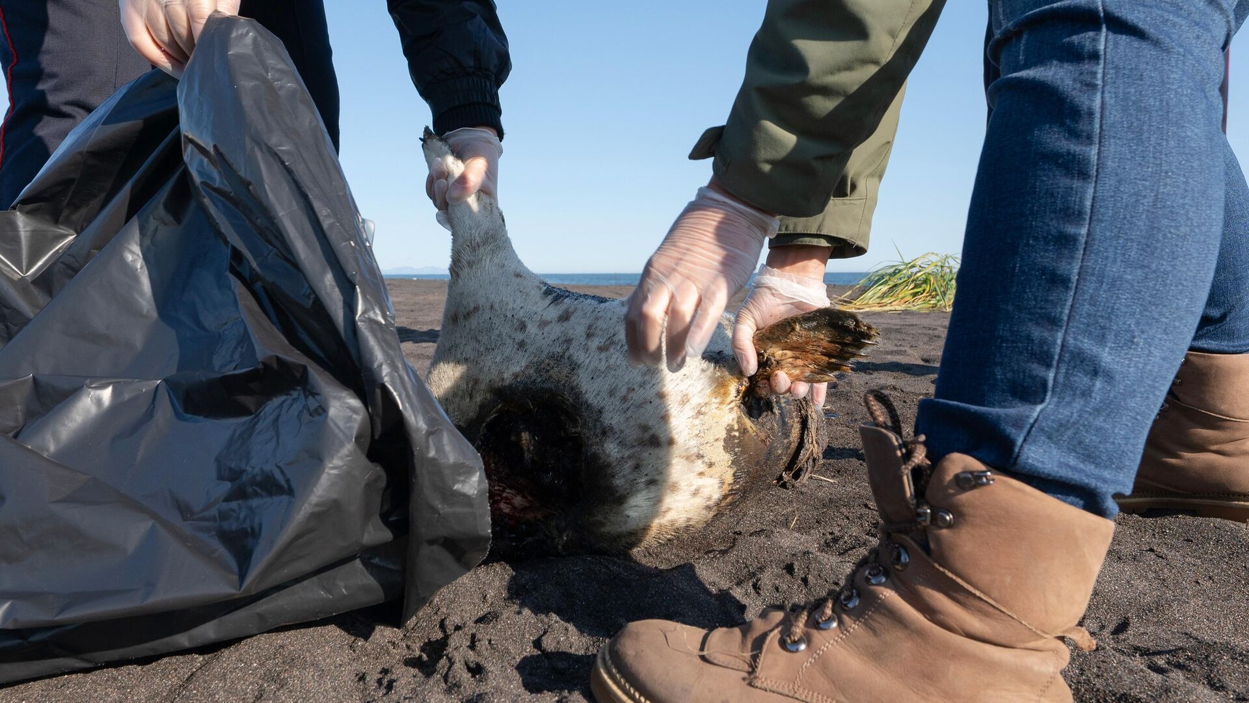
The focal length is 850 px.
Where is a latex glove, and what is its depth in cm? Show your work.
Pixel: (693, 278)
Edges: (635, 366), (742, 203)
Size in pixels = √((742 − 635)² + (366 − 203)²) = 195 px
Real size ≈ 14.2 cm
Distance = focal length × real size ÷ size in pixels = 850 × 14.2 ÷ 195 = 61.9 cm
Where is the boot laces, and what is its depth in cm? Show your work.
Pixel: (873, 556)
Edges: (798, 651), (916, 435)
Size in pixels = √((916 − 798)² + (651 − 435)²) = 246 px
Real size ≈ 16.0 cm
Distance = focal length × real size ÷ size in pixels = 850 × 16.0 ÷ 246 = 55.3 cm
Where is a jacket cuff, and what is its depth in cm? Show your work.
Pixel: (465, 104)
Edges: (426, 100), (501, 108)
Size in pixels = √((501 − 426)² + (108 − 100)²) = 75 px
Real size ≈ 9.5 cm
Distance = focal length × real size ÷ size in pixels = 850 × 9.5 ÷ 75 = 107.7 cm
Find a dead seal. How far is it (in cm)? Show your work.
Pixel: (607, 408)
Edges: (438, 344), (810, 468)
Size in pixels = √((810 − 438)² + (468 − 344)²) = 392 px
Real size ≈ 36.2 cm
Distance = focal length × real size ÷ size in pixels = 850 × 36.2 ÷ 392 = 78.5 cm
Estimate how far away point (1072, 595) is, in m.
0.497
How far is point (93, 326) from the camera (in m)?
0.637
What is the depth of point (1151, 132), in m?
0.483
